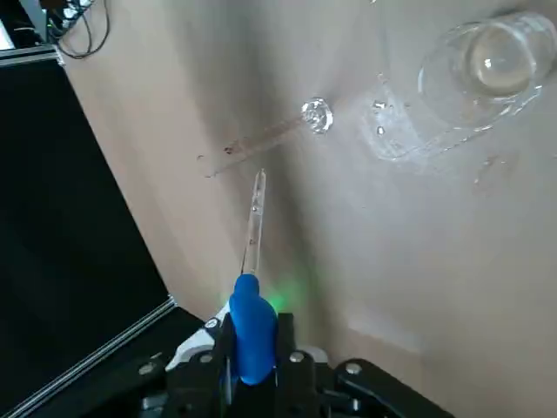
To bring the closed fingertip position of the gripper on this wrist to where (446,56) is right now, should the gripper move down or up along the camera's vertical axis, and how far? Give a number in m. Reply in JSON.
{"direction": "up", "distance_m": 0.230}

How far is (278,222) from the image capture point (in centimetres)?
78.3

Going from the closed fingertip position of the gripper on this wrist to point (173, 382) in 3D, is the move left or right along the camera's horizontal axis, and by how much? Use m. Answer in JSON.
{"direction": "left", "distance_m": 0.023}

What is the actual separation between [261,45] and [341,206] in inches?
12.57

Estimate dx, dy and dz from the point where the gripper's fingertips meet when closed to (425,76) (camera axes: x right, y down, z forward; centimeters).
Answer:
(18.7, -22.0, 25.5)

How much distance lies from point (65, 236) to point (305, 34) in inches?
50.64

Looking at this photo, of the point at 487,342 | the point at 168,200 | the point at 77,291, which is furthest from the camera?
the point at 77,291

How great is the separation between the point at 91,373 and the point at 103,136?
1.031 metres

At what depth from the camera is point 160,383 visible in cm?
10.2

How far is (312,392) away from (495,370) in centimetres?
62.6

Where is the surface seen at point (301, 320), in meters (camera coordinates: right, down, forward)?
(0.059, 0.299, 0.913)

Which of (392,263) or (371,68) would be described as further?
(392,263)

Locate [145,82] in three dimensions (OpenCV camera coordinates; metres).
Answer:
(-0.363, -0.347, 0.907)

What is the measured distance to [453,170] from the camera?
1.496 ft

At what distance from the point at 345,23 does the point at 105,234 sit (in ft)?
4.452

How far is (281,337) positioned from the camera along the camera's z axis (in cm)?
12.3

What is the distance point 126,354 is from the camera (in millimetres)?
1521

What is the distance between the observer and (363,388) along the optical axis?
0.303 ft

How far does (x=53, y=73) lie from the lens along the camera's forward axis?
1.252 meters

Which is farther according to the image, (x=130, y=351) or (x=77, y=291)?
(x=130, y=351)

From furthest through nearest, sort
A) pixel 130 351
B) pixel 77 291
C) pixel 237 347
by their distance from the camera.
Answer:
pixel 130 351 > pixel 77 291 > pixel 237 347

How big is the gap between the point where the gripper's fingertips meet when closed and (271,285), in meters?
0.794

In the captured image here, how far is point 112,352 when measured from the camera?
1.523 m

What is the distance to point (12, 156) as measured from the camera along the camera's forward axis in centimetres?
119.9

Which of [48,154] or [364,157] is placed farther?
[48,154]

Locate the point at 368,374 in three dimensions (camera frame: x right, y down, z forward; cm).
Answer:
(2.6, 4.8, 9.8)

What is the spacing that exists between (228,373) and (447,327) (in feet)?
1.908
